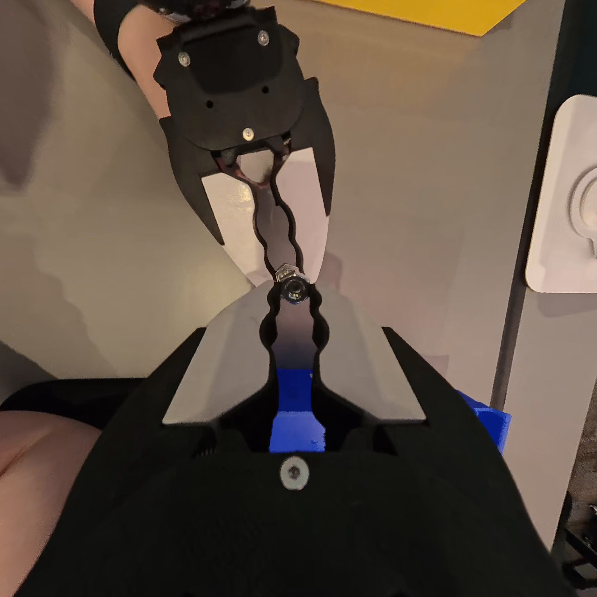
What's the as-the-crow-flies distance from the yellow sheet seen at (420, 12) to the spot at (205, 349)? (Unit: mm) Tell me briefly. 351 mm or so.
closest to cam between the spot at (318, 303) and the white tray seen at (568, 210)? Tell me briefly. The spot at (318, 303), I think.
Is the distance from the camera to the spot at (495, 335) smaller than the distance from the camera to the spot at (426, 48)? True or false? False
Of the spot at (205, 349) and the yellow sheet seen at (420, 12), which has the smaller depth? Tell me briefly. the spot at (205, 349)
